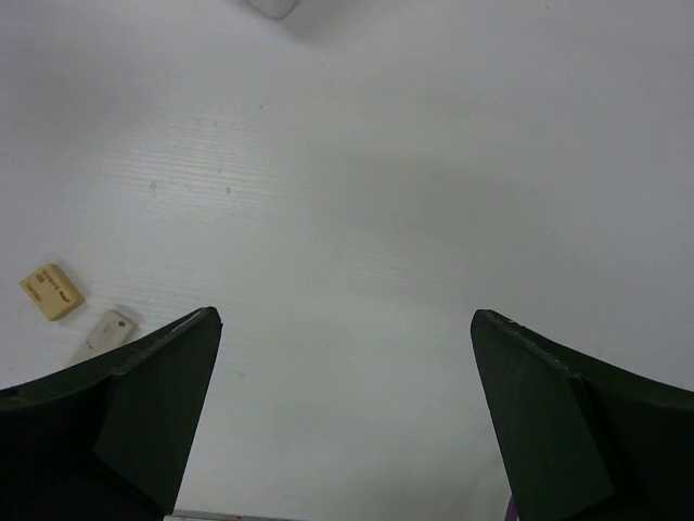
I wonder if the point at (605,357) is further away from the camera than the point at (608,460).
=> Yes.
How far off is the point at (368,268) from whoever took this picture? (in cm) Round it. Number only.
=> 31
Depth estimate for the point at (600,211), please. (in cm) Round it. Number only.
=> 33
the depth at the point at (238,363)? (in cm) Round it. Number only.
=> 29
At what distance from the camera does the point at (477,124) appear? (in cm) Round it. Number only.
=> 33
